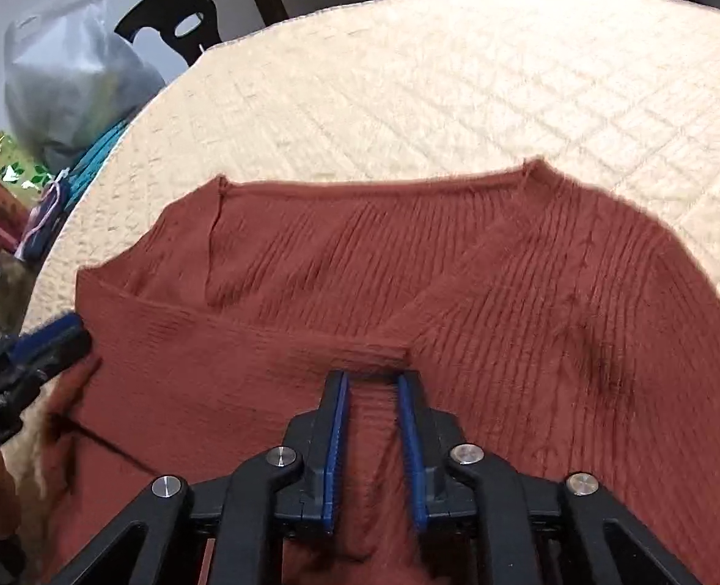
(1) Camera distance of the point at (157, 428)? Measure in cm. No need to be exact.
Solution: 15 cm.
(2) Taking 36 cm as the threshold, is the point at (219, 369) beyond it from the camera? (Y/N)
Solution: N.
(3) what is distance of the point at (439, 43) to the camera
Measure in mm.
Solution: 241 mm.
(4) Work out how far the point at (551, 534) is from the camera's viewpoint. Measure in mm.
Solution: 60 mm.
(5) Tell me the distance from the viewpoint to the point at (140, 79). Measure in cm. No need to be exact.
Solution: 56 cm.
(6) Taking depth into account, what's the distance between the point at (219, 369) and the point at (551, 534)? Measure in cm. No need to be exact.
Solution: 14 cm.
